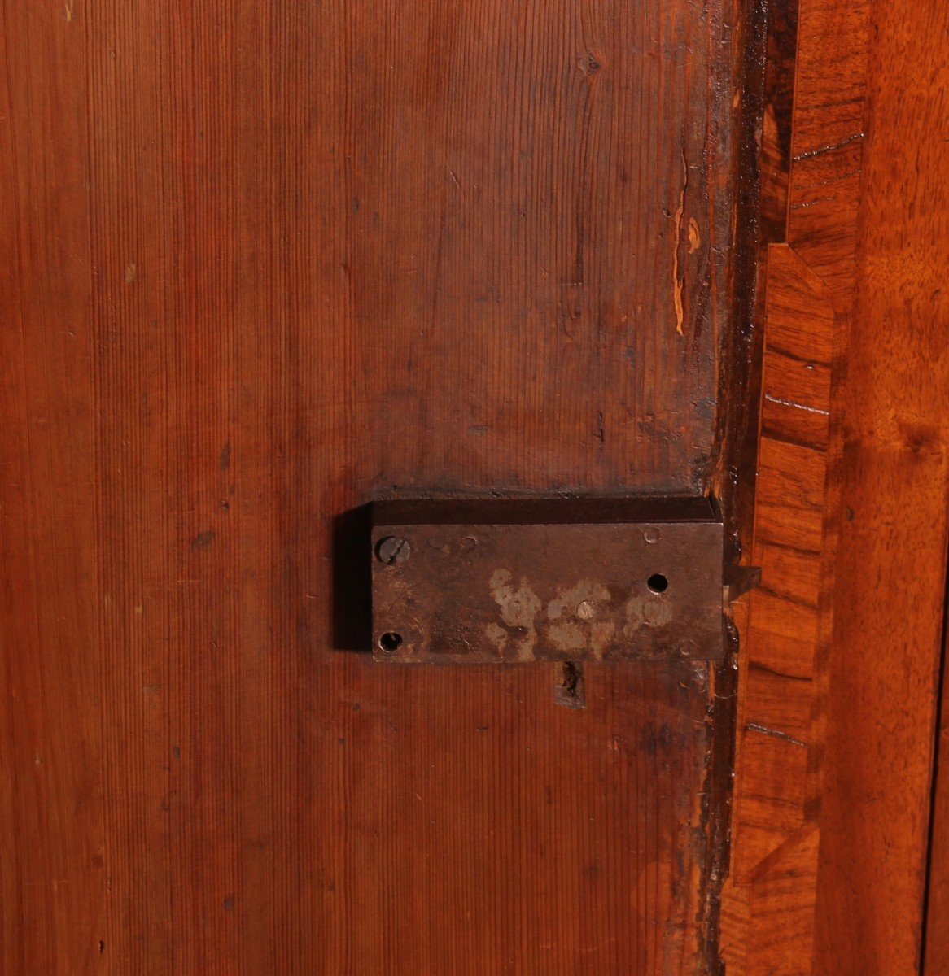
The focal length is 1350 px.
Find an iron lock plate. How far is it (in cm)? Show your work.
Position in the image: (547, 580)
Opposite edges: (374, 582), (719, 577)
Span in the image = √((719 - 374)² + (582 - 577)²) = 345 px
Actual span ≈ 11.0 cm
Distance from the camera = focal length · actual span / span in the image = 1350 · 11.0 / 345 = 43.0 cm
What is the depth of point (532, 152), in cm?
43.0
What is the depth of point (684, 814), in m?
0.461
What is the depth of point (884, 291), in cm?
48.1
